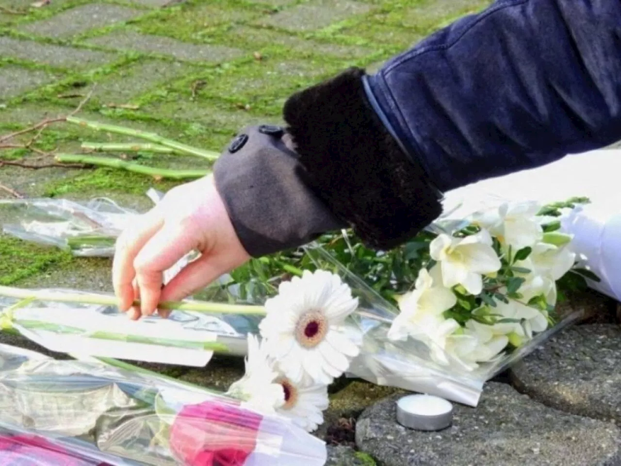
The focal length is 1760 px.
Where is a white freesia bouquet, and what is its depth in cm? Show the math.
Location: (469, 300)
Endpoints: (362, 377), (585, 201)
Apparent size = √((585 − 362)² + (377 − 201)²) = 284 px
Real size ≈ 22.7 cm
Depth = focal length × real size / apparent size = 1760 × 22.7 / 284 = 140.7 cm
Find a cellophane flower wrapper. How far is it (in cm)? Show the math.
Location: (421, 349)
Endpoints: (305, 248), (492, 377)
Apparent size = √((492 − 305)² + (377 − 248)²) = 227 px
Real size ≈ 18.1 cm
Depth = focal length × real size / apparent size = 1760 × 18.1 / 227 = 140.3 cm
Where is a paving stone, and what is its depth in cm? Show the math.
Location: (165, 47)
Endpoints: (89, 40), (238, 56)
Apparent size = √((238 − 89)² + (56 − 40)²) = 150 px
Real size ≈ 20.6 cm
Depth = focal length × real size / apparent size = 1760 × 20.6 / 150 = 241.7 cm
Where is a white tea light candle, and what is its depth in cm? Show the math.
Location: (424, 412)
Endpoints: (397, 409), (452, 415)
Apparent size = √((452 − 397)² + (415 − 409)²) = 55 px
Real size ≈ 4.2 cm
Depth = focal length × real size / apparent size = 1760 × 4.2 / 55 = 134.4 cm
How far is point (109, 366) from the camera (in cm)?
132.8
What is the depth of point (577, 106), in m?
1.110
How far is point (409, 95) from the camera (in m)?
1.129
